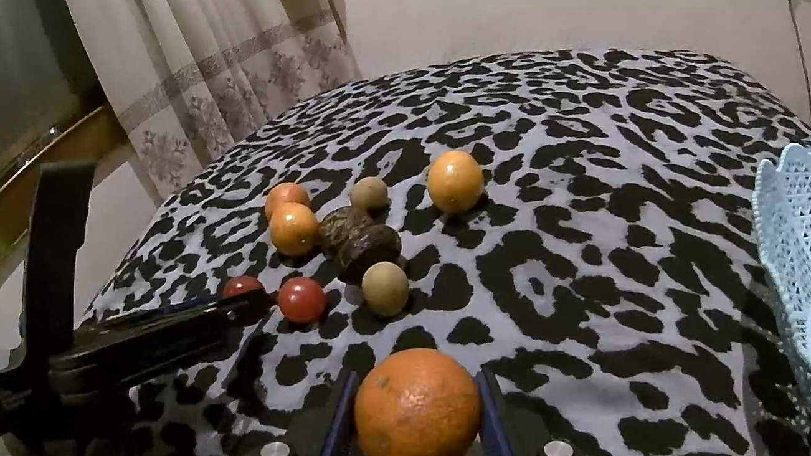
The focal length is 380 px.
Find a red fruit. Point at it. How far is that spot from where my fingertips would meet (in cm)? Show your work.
Where the fingertips would meet: pixel (416, 389), depth ≈ 12.9 cm
Red fruit: pixel (301, 295), depth ≈ 21.1 cm
Forward = object depth - fingertip depth = 21.1 - 12.9 = 8.2 cm
Right of the fingertips ≈ -6.4 cm
Down from the fingertips ≈ -3.0 cm
Distance = √(forward² + right² + down²) = √(8.2² + (-6.4)² + (-3.0)²) = 10.8 cm
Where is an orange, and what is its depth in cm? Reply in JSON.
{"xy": [418, 399], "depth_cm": 10.5}
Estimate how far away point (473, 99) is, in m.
0.379
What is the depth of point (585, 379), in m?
0.144
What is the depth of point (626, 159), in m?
0.234
